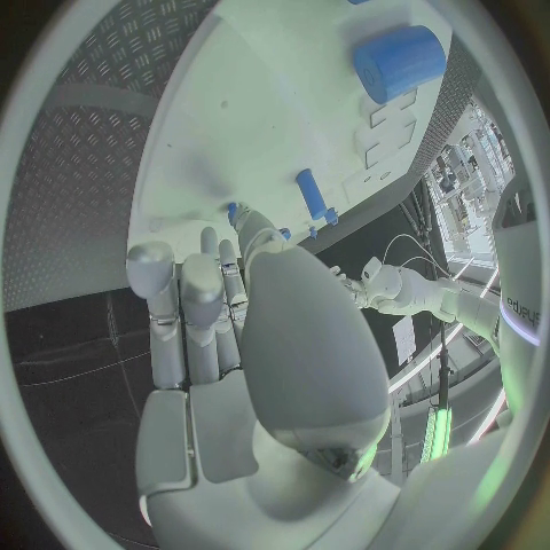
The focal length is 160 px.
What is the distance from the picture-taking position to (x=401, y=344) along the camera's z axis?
899mm

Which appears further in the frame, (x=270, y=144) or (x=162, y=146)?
(x=270, y=144)

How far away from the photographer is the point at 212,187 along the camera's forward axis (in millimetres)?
110

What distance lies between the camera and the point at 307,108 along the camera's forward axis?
0.083 m

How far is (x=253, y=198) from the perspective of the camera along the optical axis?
0.149 meters

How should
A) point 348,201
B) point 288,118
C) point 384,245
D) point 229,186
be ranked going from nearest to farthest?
point 288,118
point 229,186
point 348,201
point 384,245

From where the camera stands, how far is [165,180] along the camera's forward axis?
81 millimetres

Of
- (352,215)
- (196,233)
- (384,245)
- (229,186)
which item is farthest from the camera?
(384,245)

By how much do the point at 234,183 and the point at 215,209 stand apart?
3.0 cm

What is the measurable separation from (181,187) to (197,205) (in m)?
0.026

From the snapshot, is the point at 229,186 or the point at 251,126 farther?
the point at 229,186

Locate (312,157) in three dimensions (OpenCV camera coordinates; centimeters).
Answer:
(4.2, -9.0, 13.0)

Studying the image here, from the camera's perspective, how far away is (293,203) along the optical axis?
0.198 m

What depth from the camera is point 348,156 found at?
147 mm

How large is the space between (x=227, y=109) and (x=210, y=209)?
0.257 ft

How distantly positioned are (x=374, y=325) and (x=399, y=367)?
423 mm

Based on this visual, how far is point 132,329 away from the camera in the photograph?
1.770 feet

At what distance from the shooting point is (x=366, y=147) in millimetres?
116

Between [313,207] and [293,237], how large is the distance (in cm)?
22.8

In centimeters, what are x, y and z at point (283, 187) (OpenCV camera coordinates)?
(1.6, -7.3, 15.3)

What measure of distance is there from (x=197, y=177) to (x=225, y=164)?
21mm

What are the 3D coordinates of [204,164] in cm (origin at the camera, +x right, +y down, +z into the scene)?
(-4.3, -5.8, 8.7)

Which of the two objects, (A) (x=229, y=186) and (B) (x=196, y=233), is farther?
(B) (x=196, y=233)
